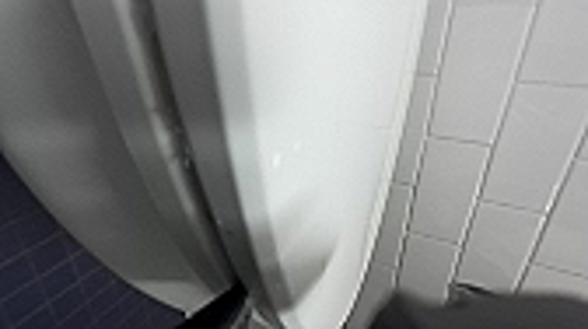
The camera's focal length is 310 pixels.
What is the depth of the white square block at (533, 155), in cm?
35.0
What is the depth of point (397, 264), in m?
0.49
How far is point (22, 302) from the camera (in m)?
0.47
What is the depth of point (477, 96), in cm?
36.3
